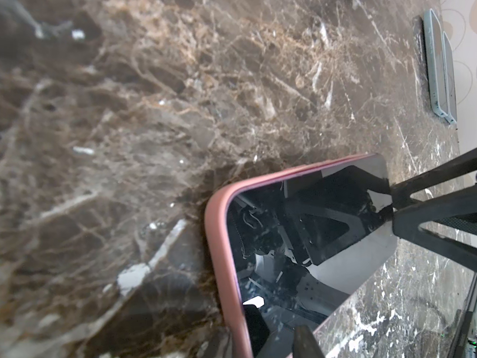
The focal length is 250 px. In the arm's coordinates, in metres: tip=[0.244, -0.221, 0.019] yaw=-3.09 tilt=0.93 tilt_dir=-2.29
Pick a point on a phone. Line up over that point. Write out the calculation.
Phone: pixel (294, 246)
Spot straight below the gripper: (258, 342)
Error right in the picture ≈ 0.023 m
Error up in the picture ≈ 0.034 m
Picture right, in the arm's axes = (cos(yaw), sin(yaw)) = (cos(-3.09), sin(-3.09)) = (-0.999, -0.052)
Picture up, in the arm's axes = (-sin(yaw), cos(yaw)) = (0.052, -0.999)
Move = error right · picture right + error up · picture up = 0.023 · (-0.999, -0.052) + 0.034 · (0.052, -0.999) = (-0.021, -0.035) m
New position = tip + move = (0.244, -0.221) + (-0.021, -0.035) = (0.223, -0.256) m
Distance to move = √((-0.021)² + (-0.035)²) = 0.041 m
Lined up before moving (within 0.02 m)? 0.041 ≥ 0.02, so no
